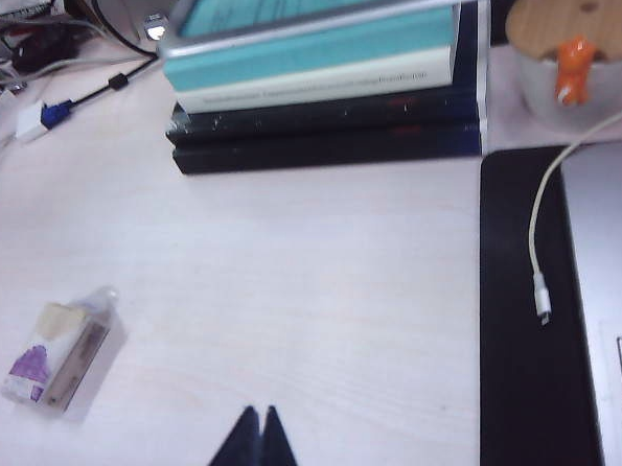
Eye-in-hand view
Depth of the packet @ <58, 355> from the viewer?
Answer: Close to 37.7 centimeters.
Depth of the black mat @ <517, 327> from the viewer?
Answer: Close to 29.9 centimeters.
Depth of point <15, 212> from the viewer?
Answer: Close to 55.3 centimeters.
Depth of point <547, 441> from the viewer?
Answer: Close to 26.0 centimeters.
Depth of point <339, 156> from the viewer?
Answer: Close to 42.4 centimeters.
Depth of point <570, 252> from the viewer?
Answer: Close to 29.7 centimeters.
